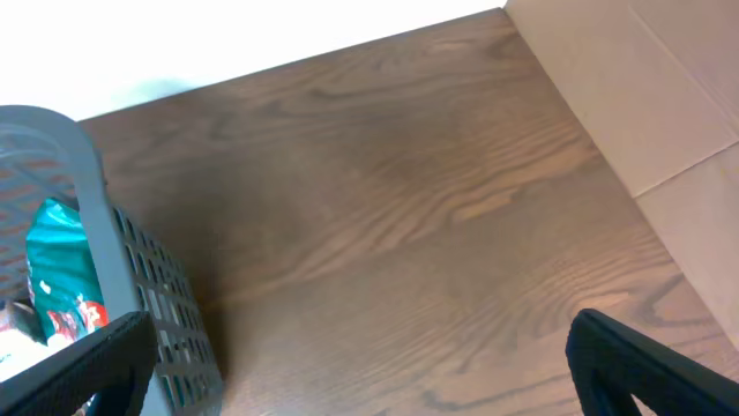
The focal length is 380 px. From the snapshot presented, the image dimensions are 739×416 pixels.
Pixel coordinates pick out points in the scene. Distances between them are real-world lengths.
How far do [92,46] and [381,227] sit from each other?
44.6cm

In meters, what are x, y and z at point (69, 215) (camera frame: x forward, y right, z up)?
(0.272, -0.217, -0.007)

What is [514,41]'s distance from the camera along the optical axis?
66.8cm

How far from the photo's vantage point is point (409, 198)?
1.803 ft

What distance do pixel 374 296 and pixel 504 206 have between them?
232 millimetres

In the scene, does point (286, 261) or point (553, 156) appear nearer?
point (286, 261)

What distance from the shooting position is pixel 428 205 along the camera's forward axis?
54.6 cm

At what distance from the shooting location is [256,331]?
47.5 cm

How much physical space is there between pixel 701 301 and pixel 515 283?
10.22 inches

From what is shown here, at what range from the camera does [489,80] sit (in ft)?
2.08

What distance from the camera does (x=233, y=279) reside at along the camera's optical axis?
49.7 centimetres

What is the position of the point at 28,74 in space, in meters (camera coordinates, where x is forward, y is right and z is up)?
(0.481, -0.438, 0.171)

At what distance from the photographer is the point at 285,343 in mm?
471

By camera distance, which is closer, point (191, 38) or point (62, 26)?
point (62, 26)

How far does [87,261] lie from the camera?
27.7 centimetres

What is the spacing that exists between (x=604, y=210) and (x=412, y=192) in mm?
289

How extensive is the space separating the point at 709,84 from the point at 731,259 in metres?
0.22

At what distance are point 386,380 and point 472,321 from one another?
0.14 meters

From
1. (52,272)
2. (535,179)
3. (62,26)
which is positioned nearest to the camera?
(52,272)

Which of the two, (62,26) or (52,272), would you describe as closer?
(52,272)

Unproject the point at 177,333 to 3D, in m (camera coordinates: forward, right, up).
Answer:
(0.079, -0.040, -0.027)

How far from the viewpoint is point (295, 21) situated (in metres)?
0.56

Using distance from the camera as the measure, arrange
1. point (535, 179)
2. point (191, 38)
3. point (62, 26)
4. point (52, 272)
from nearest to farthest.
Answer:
1. point (52, 272)
2. point (62, 26)
3. point (191, 38)
4. point (535, 179)
